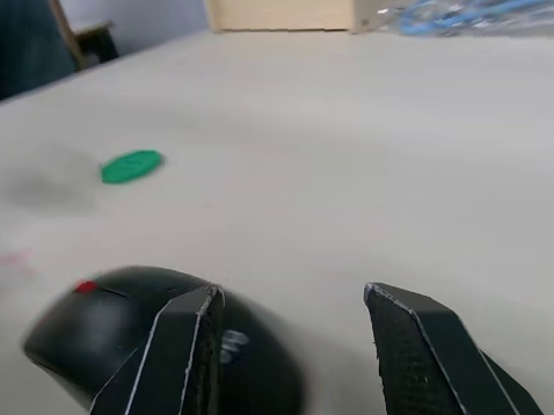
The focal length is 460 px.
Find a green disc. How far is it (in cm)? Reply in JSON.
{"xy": [130, 166], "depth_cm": 35.2}
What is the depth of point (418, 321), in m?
0.073
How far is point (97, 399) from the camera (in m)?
0.064
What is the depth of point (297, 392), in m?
0.148
